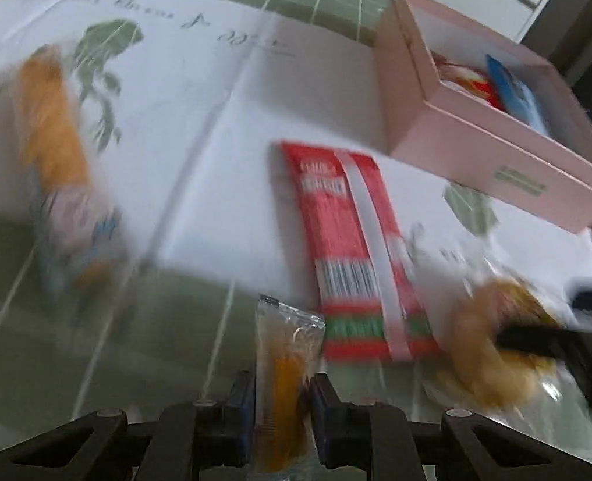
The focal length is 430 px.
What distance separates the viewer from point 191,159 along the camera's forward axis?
0.236 meters

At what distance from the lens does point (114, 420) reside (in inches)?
3.29

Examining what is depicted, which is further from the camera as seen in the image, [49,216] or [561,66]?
[561,66]

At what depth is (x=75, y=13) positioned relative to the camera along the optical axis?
0.297 meters

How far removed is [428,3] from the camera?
0.367 m

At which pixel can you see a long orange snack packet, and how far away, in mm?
(56,151), 174 mm

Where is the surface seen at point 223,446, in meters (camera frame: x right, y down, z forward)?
(-0.016, 0.045, 0.087)

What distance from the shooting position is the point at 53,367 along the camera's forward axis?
0.151 meters

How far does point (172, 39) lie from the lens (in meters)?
0.303

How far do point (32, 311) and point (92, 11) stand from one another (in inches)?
10.84

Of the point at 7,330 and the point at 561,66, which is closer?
the point at 7,330

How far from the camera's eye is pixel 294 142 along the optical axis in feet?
0.866

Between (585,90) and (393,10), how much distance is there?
6.613 ft

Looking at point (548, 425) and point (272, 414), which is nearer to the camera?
point (272, 414)

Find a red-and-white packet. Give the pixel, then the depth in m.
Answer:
[353,244], 0.223 m

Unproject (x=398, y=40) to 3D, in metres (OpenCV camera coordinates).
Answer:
(0.084, -0.165, 0.325)

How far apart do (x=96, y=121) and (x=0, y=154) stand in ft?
0.198

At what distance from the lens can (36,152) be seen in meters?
0.171

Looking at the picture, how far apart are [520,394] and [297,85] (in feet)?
0.826
